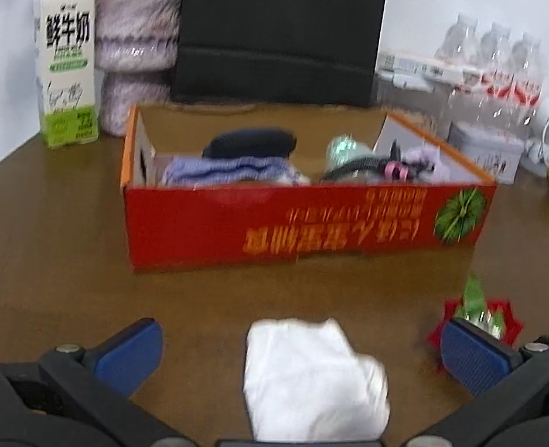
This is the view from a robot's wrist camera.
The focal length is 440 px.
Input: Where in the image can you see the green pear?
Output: There isn't a green pear in this view.
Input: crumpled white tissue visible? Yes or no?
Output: Yes.
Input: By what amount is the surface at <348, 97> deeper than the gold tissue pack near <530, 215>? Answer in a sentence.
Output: No gold tissue pack in view, so I can't say.
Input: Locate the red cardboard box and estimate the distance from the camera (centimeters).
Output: <304, 226>, 33.5 cm
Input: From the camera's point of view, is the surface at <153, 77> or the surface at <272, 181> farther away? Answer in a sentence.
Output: The surface at <153, 77> is the more distant one.
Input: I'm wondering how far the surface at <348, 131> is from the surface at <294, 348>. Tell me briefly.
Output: approx 36.9 cm
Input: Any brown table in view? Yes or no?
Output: Yes.
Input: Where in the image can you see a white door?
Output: I can't spot any white door.
